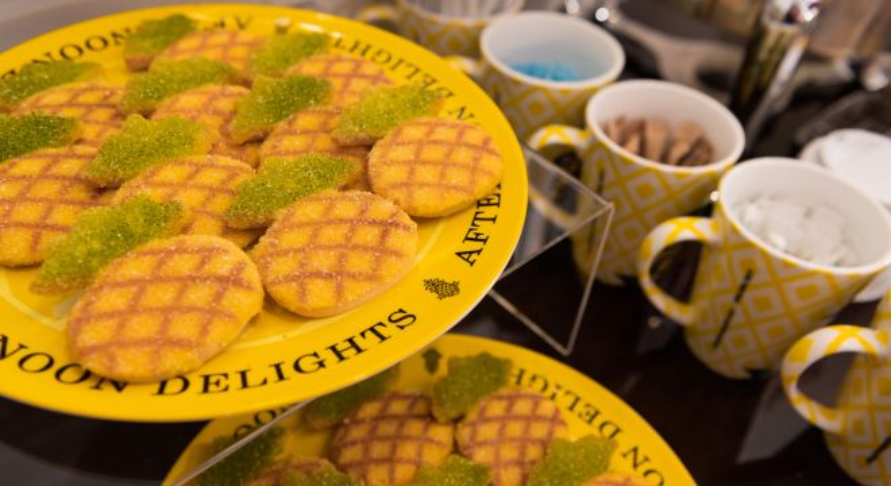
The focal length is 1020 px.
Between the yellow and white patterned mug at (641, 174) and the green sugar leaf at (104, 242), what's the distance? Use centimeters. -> Roughly 24.9 cm.
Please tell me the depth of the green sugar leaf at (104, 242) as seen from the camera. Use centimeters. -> Roughly 35.7 cm.
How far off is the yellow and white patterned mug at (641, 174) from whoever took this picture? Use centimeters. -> Roughly 48.3 cm.
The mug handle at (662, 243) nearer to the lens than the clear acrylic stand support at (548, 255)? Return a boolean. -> True
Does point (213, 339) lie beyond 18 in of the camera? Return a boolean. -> False
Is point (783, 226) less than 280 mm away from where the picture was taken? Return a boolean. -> False
